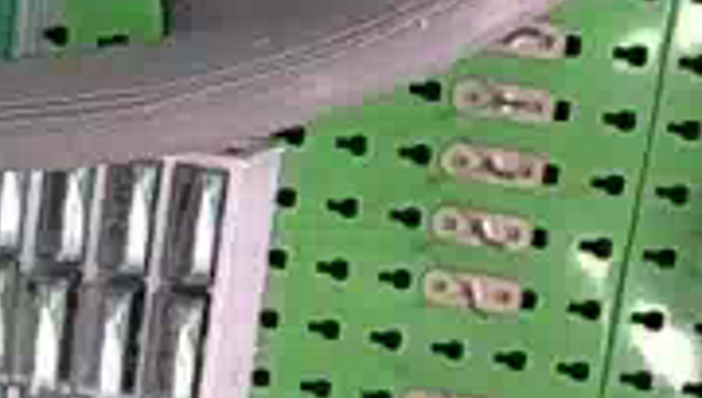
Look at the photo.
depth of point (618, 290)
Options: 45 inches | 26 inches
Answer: 26 inches
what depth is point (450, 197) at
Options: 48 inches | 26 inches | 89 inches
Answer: 26 inches
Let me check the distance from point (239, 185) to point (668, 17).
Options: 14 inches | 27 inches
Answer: 14 inches
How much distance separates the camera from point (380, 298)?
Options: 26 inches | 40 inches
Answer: 26 inches
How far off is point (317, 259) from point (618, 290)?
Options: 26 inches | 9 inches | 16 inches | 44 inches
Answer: 9 inches
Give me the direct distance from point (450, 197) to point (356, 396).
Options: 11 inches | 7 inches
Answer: 7 inches
